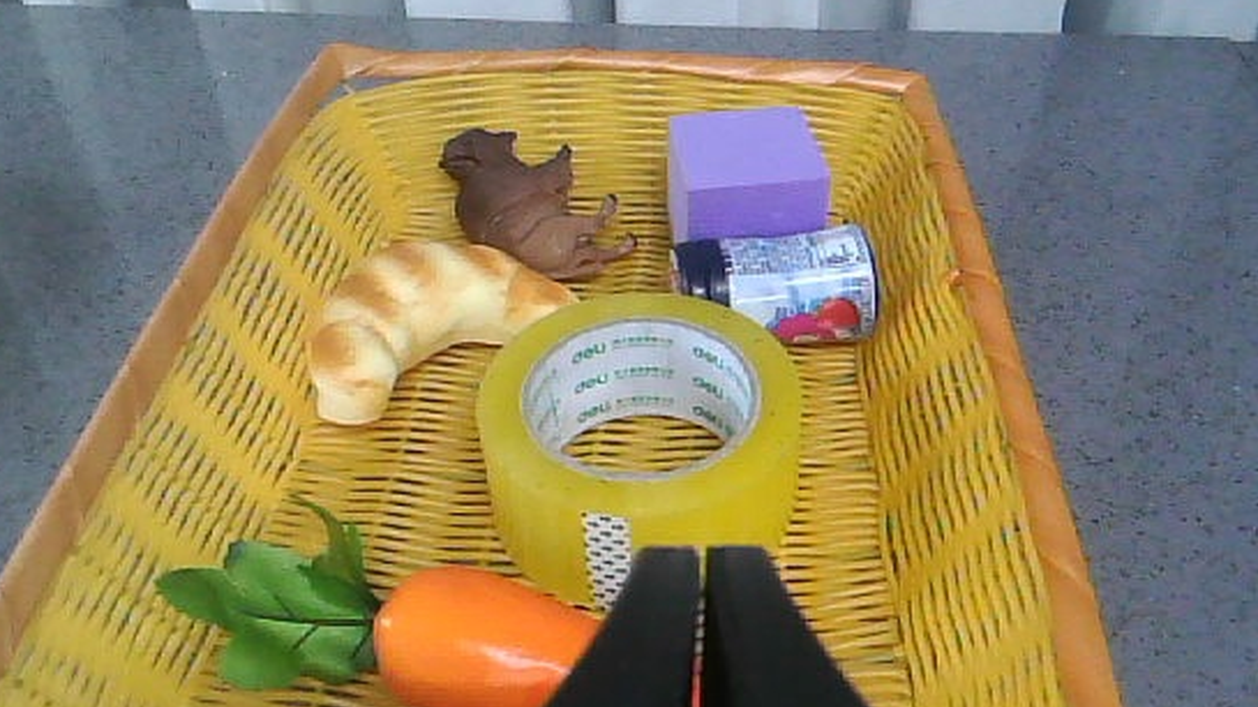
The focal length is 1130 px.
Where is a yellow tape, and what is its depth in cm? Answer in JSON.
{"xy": [610, 356], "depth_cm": 41.9}
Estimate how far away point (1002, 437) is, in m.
0.364
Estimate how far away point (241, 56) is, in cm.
65.2
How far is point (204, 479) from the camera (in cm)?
36.6
